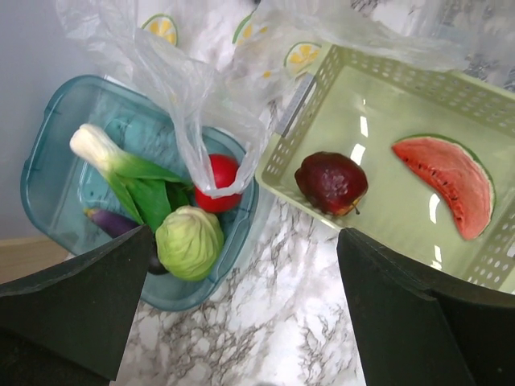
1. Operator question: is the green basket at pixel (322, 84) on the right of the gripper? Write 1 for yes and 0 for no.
1
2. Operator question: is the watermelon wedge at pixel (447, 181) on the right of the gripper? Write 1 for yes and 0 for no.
1
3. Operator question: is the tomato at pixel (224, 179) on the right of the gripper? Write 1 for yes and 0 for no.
0
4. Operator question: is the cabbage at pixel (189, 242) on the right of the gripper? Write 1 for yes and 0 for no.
0
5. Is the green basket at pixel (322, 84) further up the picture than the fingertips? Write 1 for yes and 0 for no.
1.
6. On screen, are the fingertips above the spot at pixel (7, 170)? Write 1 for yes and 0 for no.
0.
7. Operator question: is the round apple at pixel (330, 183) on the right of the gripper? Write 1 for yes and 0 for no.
1
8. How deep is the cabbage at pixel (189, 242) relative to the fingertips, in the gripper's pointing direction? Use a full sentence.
Along the tool axis, the cabbage at pixel (189, 242) sits beyond the tool tip by 12.6 centimetres.
